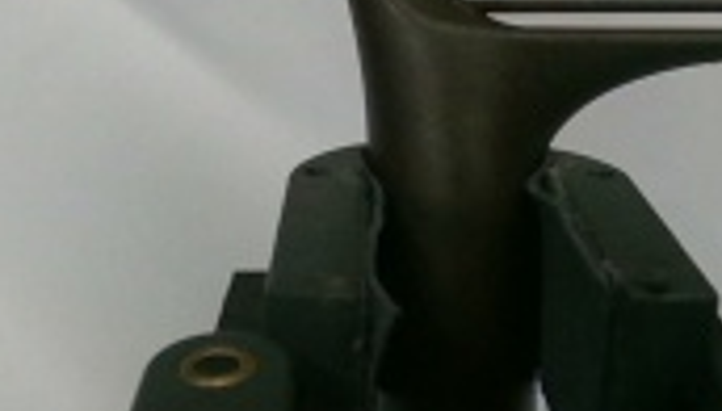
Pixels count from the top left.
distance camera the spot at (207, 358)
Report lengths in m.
Maybe 0.072 m.
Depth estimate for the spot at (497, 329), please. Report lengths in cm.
9.3 cm from the camera.
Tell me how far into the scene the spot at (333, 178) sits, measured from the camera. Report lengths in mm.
Looks like 96 mm.
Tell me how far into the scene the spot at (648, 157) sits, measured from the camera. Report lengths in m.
About 0.205 m from the camera.
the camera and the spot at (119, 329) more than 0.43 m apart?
No.
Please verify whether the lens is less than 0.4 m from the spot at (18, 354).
Yes.
